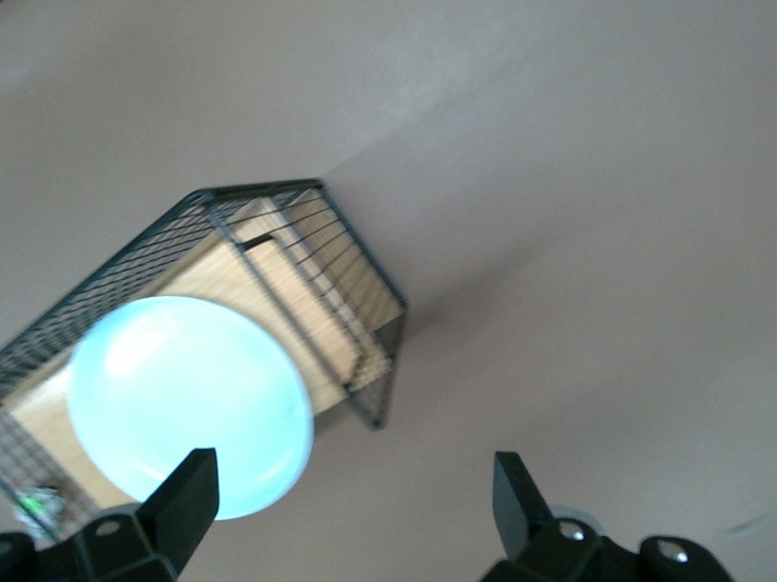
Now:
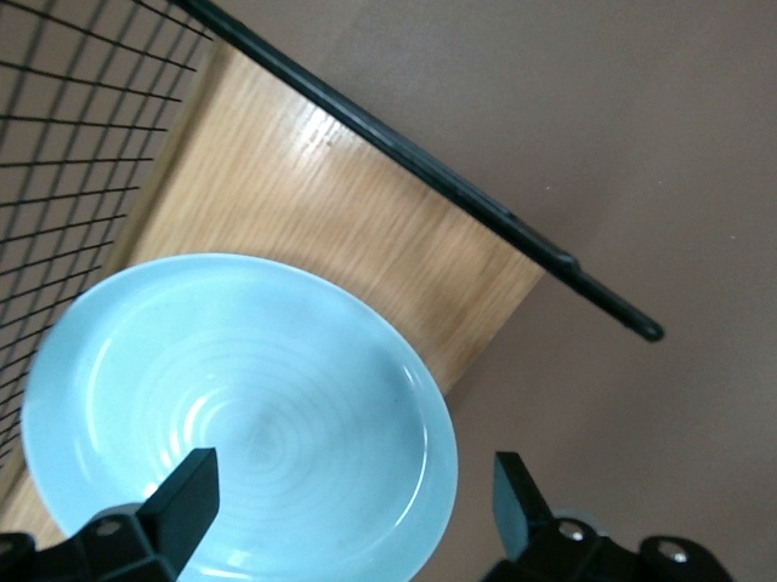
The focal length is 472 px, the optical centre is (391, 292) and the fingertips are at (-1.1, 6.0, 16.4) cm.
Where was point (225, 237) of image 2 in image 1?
[198, 292]
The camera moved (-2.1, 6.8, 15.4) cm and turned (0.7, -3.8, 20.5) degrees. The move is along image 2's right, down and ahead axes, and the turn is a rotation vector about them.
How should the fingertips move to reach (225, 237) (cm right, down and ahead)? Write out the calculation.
In image 1: (198, 292)
Lens distortion: small
With the camera's turn undone = (198, 292) rotated by (-0.7, 3.8, -20.5) degrees = (246, 358)
Disparity in y = 358 − 237 = 121 px
Pixels from centre = 358 − 292 = 66 px
Depth = (focal length × move down − pixels from centre × move ahead) / disparity = (472 × 6.8 − 66 × 15.4) / 121 = (3209.6 − 1016.4) / 121 = 2193.2 / 121 = 18.1 cm
Right of the camera = (x − centre x) × depth / focal length = (225 − 391) × 18.1 / 472 = -6.4 cm
Down from the camera = (y − centre y) × depth / focal length = (237 − 292) × 18.1 / 472 = -2.1 cm
From the fingertips = (right, down, depth) − fingertips = (-6.4, -2.1, 18.1) − (-1.1, 6.0, 16.4) = (-5.3, -8.1, 1.7) cm
Would the fingertips close on that exact spot? no
